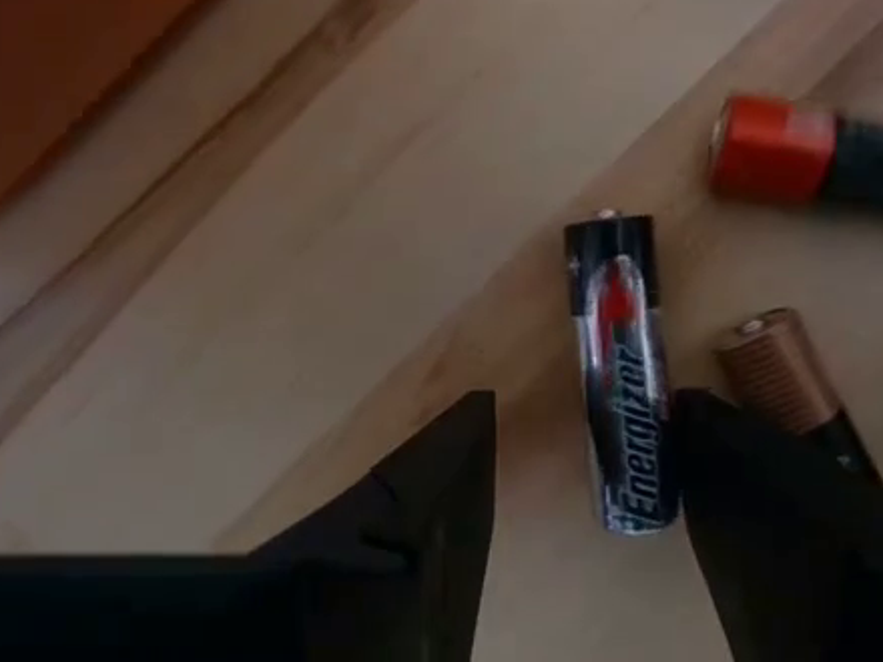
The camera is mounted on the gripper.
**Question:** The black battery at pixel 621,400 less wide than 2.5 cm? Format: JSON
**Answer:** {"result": true}

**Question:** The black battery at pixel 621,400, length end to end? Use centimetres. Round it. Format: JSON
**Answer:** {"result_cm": 5}

